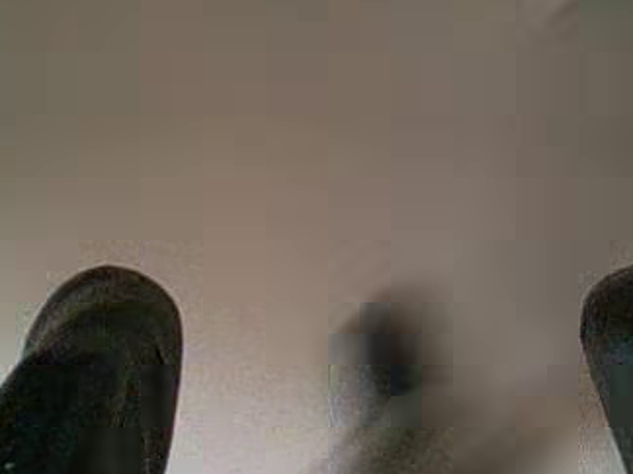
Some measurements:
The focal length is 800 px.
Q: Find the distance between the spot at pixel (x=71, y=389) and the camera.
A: 7.1 cm
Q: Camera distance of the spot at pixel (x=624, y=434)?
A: 9.4 cm
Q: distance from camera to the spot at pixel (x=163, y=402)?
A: 8.9 cm
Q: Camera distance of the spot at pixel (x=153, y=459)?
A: 8.5 cm
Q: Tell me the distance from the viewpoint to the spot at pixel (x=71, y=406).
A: 6.9 cm
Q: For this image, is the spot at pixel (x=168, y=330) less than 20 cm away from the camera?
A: yes
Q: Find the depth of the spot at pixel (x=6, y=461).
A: 6.2 cm
